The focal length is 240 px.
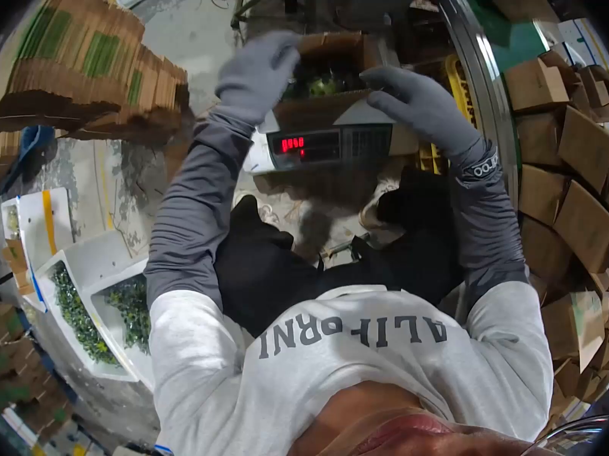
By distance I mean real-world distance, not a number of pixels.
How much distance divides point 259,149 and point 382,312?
0.481 m

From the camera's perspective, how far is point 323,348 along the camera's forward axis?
8.15 inches

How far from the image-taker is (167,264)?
228 millimetres

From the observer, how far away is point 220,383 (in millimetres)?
166

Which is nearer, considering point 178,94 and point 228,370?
point 228,370

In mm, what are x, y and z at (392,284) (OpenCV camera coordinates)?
(151, 95, 372)

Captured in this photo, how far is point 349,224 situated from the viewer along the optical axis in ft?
2.349

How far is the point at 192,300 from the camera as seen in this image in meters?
0.218

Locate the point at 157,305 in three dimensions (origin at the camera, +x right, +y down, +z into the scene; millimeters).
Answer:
(-158, 83, 206)

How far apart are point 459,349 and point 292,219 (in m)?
0.596

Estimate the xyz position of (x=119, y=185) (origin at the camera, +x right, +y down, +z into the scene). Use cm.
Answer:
(-67.2, -16.2, 64.6)

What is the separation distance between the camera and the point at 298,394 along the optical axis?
0.164m

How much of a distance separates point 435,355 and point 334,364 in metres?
0.094

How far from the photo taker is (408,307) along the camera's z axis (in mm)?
225

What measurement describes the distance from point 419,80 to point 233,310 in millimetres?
377

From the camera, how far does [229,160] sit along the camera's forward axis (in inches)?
9.74

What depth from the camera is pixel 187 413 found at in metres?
0.131

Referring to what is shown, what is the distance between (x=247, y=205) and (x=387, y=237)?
449 millimetres

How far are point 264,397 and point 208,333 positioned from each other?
8.7cm

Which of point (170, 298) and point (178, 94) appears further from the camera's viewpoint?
point (178, 94)
